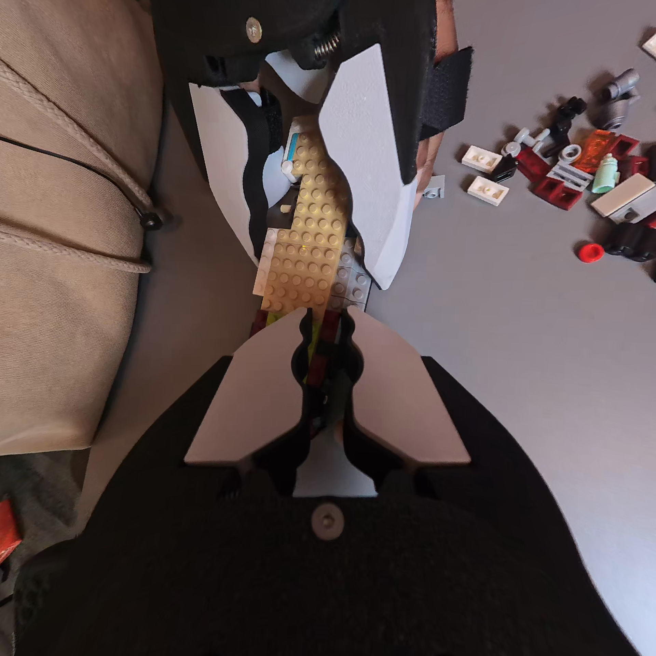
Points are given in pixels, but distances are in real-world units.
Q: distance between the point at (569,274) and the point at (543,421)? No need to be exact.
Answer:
7 cm.
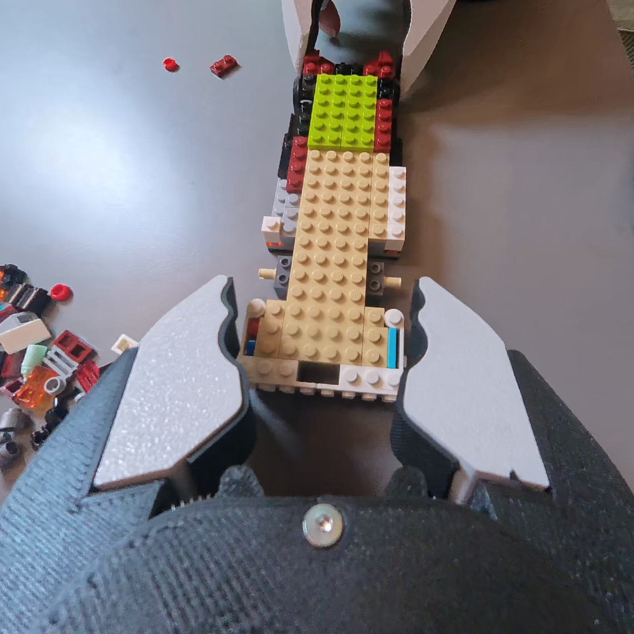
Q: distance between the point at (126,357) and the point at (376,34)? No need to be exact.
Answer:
25 cm.
